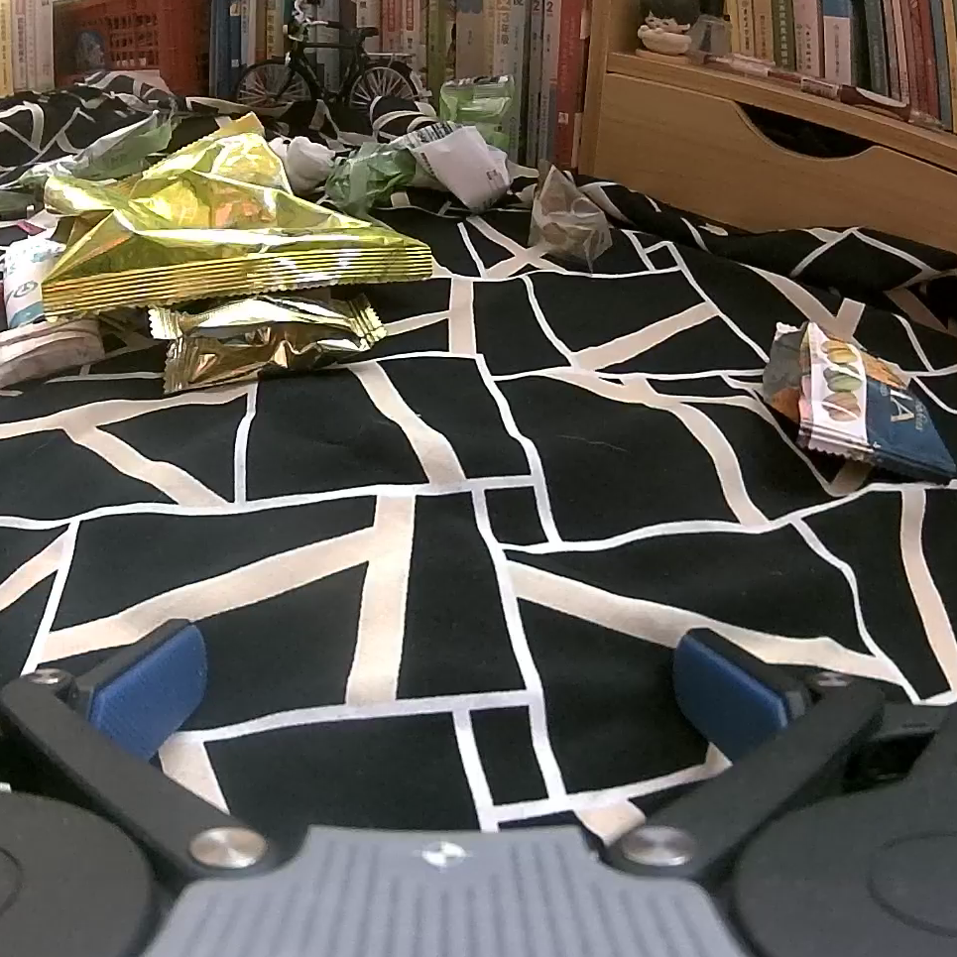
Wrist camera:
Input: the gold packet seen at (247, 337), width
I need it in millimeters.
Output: 26 mm or so.
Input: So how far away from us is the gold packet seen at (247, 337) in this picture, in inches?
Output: That's 9.3 in.
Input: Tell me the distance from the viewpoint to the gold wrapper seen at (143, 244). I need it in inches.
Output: About 8.6 in from the camera.
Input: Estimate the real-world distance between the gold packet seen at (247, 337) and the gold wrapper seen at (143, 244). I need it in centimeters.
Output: 4.7 cm or so.
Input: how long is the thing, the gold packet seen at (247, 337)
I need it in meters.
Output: Around 0.071 m, longest side.
